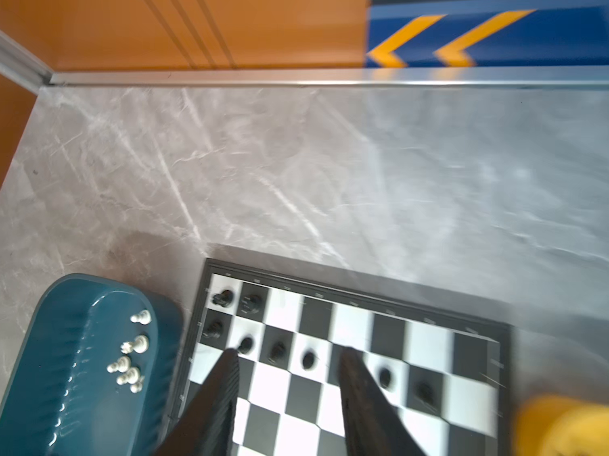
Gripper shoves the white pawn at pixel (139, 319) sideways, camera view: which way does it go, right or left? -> Left.
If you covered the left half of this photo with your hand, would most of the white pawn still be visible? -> No.
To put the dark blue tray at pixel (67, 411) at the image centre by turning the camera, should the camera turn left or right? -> Left.
